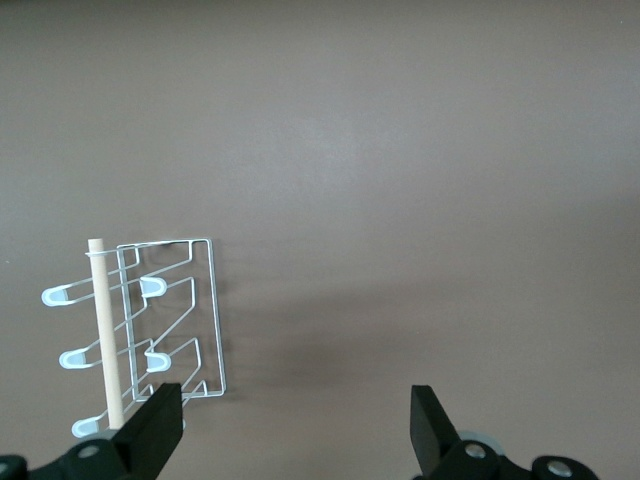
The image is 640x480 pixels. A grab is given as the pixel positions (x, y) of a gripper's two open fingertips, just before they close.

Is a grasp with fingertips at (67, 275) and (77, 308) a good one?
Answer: Yes

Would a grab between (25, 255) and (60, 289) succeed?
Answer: No

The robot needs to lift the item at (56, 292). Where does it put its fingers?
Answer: [[70, 272], [78, 309]]

